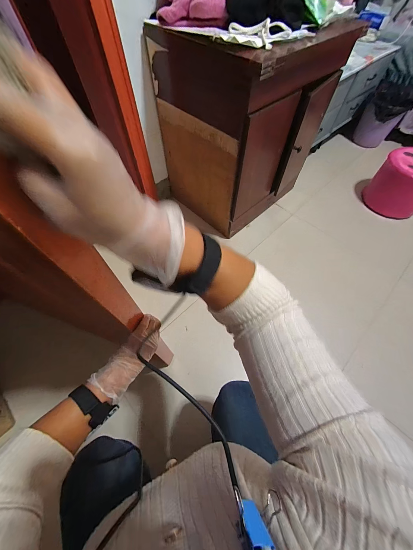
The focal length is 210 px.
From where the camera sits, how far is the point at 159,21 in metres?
0.671

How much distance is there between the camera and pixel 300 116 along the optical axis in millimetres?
794

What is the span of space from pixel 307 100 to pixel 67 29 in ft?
2.839

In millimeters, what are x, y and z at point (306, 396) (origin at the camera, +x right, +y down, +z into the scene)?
(91, 110, 192)

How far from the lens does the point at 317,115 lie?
920 millimetres

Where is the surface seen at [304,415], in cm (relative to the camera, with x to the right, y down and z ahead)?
(8.6, 12.3, 18.5)

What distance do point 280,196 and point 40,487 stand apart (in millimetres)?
1453

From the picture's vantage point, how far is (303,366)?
20.6 cm

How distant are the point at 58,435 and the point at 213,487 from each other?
22.7 cm

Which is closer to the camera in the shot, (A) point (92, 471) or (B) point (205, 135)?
(A) point (92, 471)

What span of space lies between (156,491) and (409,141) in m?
2.297

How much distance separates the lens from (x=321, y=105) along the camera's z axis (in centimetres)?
89.1

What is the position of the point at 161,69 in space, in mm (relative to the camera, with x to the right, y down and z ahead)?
(-164, -754, 777)

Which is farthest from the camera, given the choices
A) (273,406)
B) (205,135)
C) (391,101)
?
(391,101)

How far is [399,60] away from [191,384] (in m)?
2.238

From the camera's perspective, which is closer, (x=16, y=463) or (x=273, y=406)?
(x=273, y=406)

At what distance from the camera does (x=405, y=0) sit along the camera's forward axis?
4.128 feet

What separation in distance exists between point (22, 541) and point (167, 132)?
120.8cm

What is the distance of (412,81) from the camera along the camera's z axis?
1.331m

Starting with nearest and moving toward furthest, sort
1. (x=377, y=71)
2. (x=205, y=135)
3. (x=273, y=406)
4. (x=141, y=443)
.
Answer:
(x=273, y=406), (x=141, y=443), (x=205, y=135), (x=377, y=71)

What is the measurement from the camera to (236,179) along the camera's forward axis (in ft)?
2.750

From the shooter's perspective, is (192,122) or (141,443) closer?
(141,443)

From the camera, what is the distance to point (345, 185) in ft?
4.492
